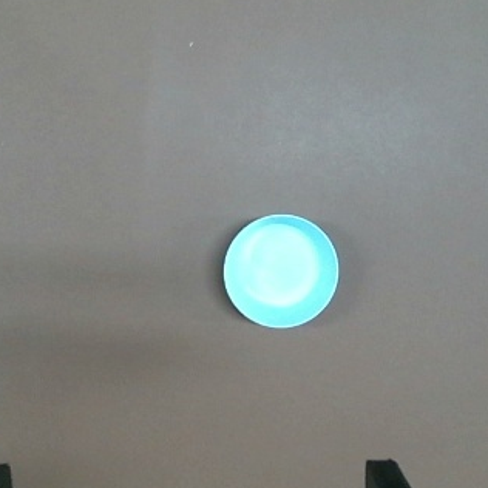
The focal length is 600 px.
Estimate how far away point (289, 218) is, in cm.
64.0
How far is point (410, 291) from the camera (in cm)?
67.5
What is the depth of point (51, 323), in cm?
67.7
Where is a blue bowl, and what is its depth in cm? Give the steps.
Pixel: (281, 274)
Endpoints: (223, 271), (338, 271)
Apparent size = 338 − 223 = 115 px
Real size ≈ 12.4 cm
Depth = focal length × real size ÷ apparent size = 600 × 12.4 ÷ 115 = 64.7 cm
